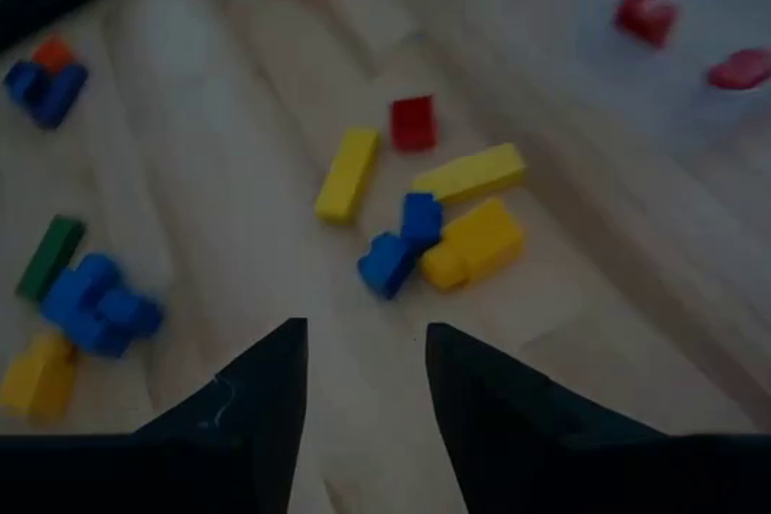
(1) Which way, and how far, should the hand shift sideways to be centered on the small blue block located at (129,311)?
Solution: Left: 0.148 metres
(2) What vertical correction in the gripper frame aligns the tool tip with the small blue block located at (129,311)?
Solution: Down: 0.093 metres
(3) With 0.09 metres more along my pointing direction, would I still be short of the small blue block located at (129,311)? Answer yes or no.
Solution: Yes
